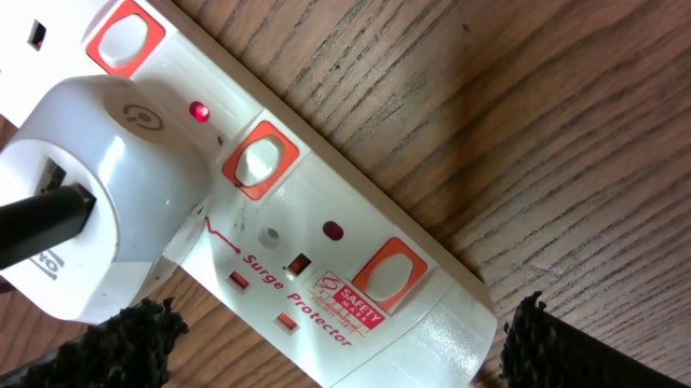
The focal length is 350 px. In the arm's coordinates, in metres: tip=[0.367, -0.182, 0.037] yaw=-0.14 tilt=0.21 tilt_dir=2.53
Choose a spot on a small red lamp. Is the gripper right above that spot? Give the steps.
Small red lamp: at (200, 111)
Spot straight below the gripper: (353, 280)
Offset right in the picture ≈ -0.049 m
Offset up in the picture ≈ 0.053 m
Picture right, in the arm's axes = (cos(yaw), sin(yaw)) = (cos(-0.14), sin(-0.14)) = (0.990, -0.140)
Picture up, in the arm's axes = (-sin(yaw), cos(yaw)) = (0.140, 0.990)
Move = offset right × picture right + offset up × picture up = -0.049 × (0.990, -0.140) + 0.053 × (0.140, 0.990) = (-0.041, 0.059) m
Target = tip + move = (0.367, -0.182) + (-0.041, 0.059) = (0.326, -0.123) m
Distance to move = √((-0.041)² + 0.059²) = 0.072 m
Lined up (within 0.02 m)? 0.072 ≥ 0.02, so no
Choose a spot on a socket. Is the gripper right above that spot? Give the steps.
Socket: at (325, 248)
Spot straight below the gripper: (353, 280)
Offset right in the picture ≈ -0.010 m
Offset up in the picture ≈ 0.011 m
Picture right, in the arm's axes = (cos(yaw), sin(yaw)) = (cos(-0.14), sin(-0.14)) = (0.990, -0.140)
Picture up, in the arm's axes = (-sin(yaw), cos(yaw)) = (0.140, 0.990)
Move = offset right × picture right + offset up × picture up = -0.010 × (0.990, -0.140) + 0.011 × (0.140, 0.990) = (-0.008, 0.012) m
Target = tip + move = (0.367, -0.182) + (-0.008, 0.012) = (0.359, -0.170) m
Distance to move = √((-0.008)² + 0.012²) = 0.014 m
Lined up (within 0.02 m)? 0.014 < 0.02, so yes
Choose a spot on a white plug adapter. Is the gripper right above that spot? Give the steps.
White plug adapter: at (98, 205)
Spot straight below the gripper: (353, 280)
Offset right in the picture ≈ -0.053 m
Offset up in the picture ≈ 0.035 m
Picture right, in the arm's axes = (cos(yaw), sin(yaw)) = (cos(-0.14), sin(-0.14)) = (0.990, -0.140)
Picture up, in the arm's axes = (-sin(yaw), cos(yaw)) = (0.140, 0.990)
Move = offset right × picture right + offset up × picture up = -0.053 × (0.990, -0.140) + 0.035 × (0.140, 0.990) = (-0.048, 0.042) m
Target = tip + move = (0.367, -0.182) + (-0.048, 0.042) = (0.319, -0.140) m
Distance to move = √((-0.048)² + 0.042²) = 0.064 m
Lined up (within 0.02 m)? 0.064 ≥ 0.02, so no
